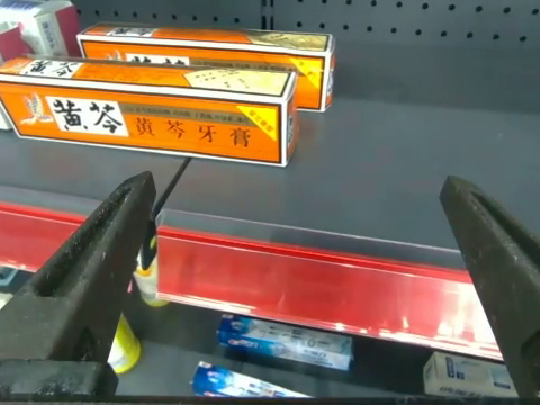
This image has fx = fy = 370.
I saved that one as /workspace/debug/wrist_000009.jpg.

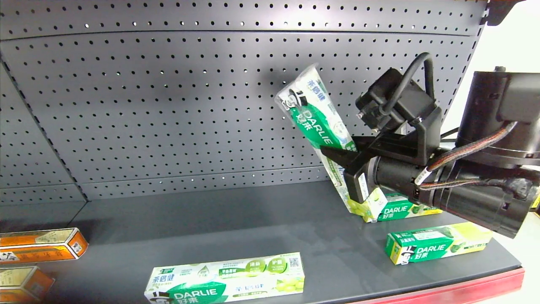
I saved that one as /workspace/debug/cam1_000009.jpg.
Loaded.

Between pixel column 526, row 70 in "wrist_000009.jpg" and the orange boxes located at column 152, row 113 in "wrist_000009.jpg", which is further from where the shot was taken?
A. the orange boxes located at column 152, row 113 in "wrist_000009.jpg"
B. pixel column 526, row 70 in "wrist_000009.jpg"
B
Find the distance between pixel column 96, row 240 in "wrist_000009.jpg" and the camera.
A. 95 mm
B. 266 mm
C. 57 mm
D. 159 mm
A
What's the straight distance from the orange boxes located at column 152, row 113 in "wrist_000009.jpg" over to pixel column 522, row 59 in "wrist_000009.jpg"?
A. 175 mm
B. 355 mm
B
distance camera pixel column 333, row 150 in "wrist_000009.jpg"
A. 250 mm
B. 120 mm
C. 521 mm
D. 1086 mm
A
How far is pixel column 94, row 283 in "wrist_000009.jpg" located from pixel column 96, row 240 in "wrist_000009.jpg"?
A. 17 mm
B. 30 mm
A
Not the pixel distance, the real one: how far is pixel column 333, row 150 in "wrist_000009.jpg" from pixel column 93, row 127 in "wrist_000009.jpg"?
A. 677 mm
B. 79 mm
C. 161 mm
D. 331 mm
C
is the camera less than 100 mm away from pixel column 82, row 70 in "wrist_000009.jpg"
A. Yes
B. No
B
